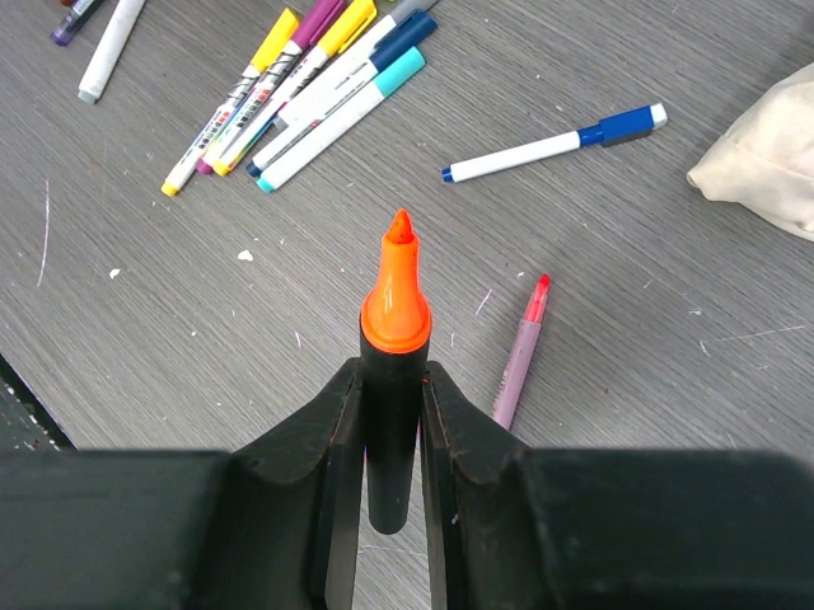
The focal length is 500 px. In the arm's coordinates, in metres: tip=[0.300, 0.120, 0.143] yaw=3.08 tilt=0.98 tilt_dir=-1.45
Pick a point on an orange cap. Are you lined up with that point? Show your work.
Orange cap: pixel (397, 318)
Spot straight below the gripper: (457, 361)
Gap right in the picture ≈ 0.012 m, ignoring height (the point only appears left of the landing spot because of the viewpoint)
Gap up in the picture ≈ 0.014 m
Picture right, in the arm's axes = (cos(yaw), sin(yaw)) = (cos(3.08), sin(3.08)) = (-0.998, 0.062)
Picture up, in the arm's axes = (-sin(yaw), cos(yaw)) = (-0.062, -0.998)
Move = gap right · picture right + gap up · picture up = 0.012 · (-0.998, 0.062) + 0.014 · (-0.062, -0.998) = (-0.013, -0.013) m
Target = tip + move = (0.300, 0.120) + (-0.013, -0.013) = (0.287, 0.107) m
Distance to move = √((-0.013)² + (-0.013)²) = 0.018 m
Lined up (within 0.02 m)? 0.018 < 0.02, so yes
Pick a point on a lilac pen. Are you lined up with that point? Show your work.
Lilac pen: pixel (529, 329)
Spot straight below the gripper: (457, 361)
Gap right in the picture ≈ 0.039 m
Gap up in the picture ≈ 0.016 m
Picture right, in the arm's axes = (cos(yaw), sin(yaw)) = (cos(3.08), sin(3.08)) = (-0.998, 0.062)
Picture up, in the arm's axes = (-sin(yaw), cos(yaw)) = (-0.062, -0.998)
Move = gap right · picture right + gap up · picture up = 0.039 · (-0.998, 0.062) + 0.016 · (-0.062, -0.998) = (-0.040, -0.014) m
Target = tip + move = (0.300, 0.120) + (-0.040, -0.014) = (0.260, 0.106) m
Distance to move = √((-0.040)² + (-0.014)²) = 0.042 m
Lined up (within 0.02 m)? 0.042 ≥ 0.02, so no
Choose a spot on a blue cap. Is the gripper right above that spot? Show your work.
Blue cap: pixel (411, 62)
Spot straight below the gripper: (457, 361)
Gap right in the picture ≈ -0.022 m
Gap up in the picture ≈ 0.168 m
Picture right, in the arm's axes = (cos(yaw), sin(yaw)) = (cos(3.08), sin(3.08)) = (-0.998, 0.062)
Picture up, in the arm's axes = (-sin(yaw), cos(yaw)) = (-0.062, -0.998)
Move = gap right · picture right + gap up · picture up = -0.022 · (-0.998, 0.062) + 0.168 · (-0.062, -0.998) = (0.012, -0.169) m
Target = tip + move = (0.300, 0.120) + (0.012, -0.169) = (0.312, -0.049) m
Distance to move = √(0.012² + (-0.169)²) = 0.169 m
Lined up (within 0.02 m)? 0.169 ≥ 0.02, so no
